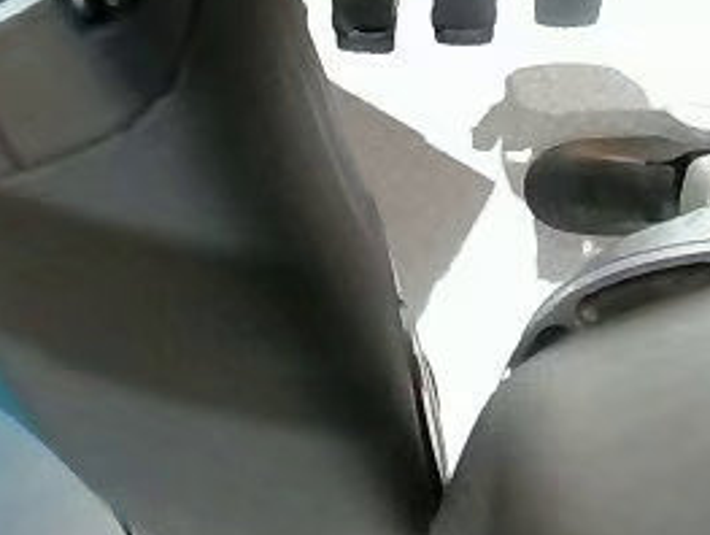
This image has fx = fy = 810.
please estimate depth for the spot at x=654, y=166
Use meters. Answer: Around 0.554 m.
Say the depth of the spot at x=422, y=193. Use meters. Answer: The spot at x=422, y=193 sits about 0.680 m away.
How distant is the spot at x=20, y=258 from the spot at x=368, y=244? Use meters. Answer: That's roughly 0.031 m.
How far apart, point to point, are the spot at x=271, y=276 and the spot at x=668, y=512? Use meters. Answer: Best guess: 0.041 m.
